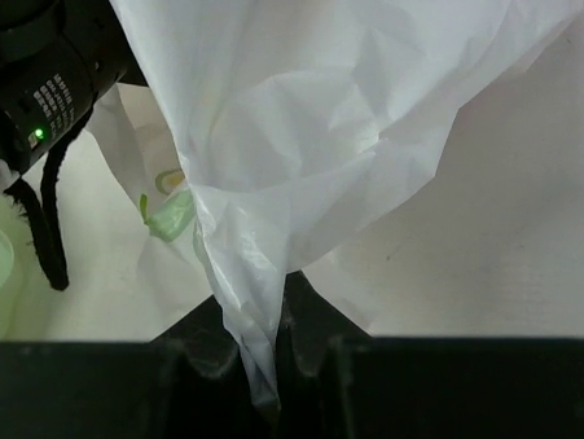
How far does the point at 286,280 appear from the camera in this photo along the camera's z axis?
0.12 meters

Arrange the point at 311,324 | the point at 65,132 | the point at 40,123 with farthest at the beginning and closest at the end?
the point at 65,132, the point at 40,123, the point at 311,324

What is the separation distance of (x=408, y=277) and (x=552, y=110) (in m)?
0.13

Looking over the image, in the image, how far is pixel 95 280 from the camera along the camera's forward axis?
1.291ft

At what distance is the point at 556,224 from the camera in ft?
0.93

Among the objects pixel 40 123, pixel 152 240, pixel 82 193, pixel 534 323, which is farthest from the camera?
pixel 82 193

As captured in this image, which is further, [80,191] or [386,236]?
[80,191]

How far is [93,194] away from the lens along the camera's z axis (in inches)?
16.35

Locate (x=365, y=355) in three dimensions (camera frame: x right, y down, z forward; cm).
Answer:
(0.5, 0.9, 3.3)

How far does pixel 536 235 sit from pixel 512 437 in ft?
0.92

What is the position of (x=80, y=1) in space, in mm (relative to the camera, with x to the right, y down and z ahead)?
(-89, -91, 204)

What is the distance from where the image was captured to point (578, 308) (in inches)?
10.61

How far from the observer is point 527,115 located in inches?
11.88

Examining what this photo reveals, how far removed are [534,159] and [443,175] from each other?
50mm

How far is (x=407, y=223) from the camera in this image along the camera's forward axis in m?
0.31

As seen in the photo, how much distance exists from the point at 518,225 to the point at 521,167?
0.113ft

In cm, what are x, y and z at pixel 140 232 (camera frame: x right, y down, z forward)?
(-11.6, 1.0, 38.7)

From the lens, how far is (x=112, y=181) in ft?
1.35

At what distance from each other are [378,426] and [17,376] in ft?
0.07

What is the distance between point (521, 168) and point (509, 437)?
294 millimetres

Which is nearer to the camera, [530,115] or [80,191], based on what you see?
[530,115]

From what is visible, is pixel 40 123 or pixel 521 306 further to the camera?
pixel 521 306

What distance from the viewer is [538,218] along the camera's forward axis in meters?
0.29
